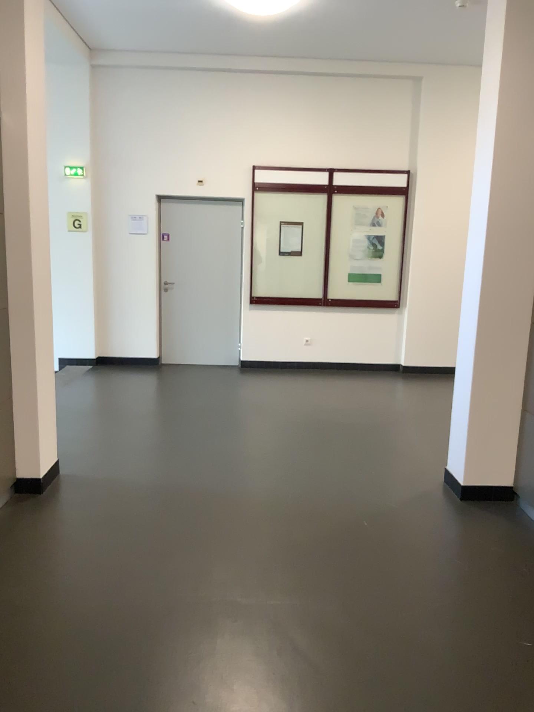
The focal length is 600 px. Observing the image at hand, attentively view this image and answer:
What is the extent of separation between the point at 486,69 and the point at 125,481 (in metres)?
3.16

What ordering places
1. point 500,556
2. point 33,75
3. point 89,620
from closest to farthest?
1. point 89,620
2. point 500,556
3. point 33,75

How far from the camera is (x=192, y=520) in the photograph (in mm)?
3197

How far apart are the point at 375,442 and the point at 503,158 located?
2.24 meters

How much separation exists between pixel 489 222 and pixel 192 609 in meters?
2.49

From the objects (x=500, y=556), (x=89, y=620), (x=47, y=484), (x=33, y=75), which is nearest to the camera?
(x=89, y=620)

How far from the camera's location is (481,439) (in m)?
3.53

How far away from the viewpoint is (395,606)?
2.49 m

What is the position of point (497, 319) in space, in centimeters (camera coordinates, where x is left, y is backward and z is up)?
(-131, -339, 19)

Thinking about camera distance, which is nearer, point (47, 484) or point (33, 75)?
point (33, 75)

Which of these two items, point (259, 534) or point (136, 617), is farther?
point (259, 534)

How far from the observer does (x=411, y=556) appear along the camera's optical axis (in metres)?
2.90

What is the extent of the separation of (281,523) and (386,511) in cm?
63

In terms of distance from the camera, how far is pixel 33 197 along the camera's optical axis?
10.7 ft

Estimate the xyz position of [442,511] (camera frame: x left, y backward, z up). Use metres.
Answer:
(-0.99, -3.41, -0.90)

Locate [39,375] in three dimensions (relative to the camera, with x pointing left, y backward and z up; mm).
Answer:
(1349, -3512, -127)

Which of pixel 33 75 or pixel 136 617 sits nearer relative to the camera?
pixel 136 617

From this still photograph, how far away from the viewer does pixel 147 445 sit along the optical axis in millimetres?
4324

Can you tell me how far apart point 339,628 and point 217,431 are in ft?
8.18

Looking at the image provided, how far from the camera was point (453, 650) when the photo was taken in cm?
222

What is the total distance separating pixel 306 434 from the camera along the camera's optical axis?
4691mm

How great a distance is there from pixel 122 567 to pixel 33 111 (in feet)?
7.94

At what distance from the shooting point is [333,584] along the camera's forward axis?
2.63 meters
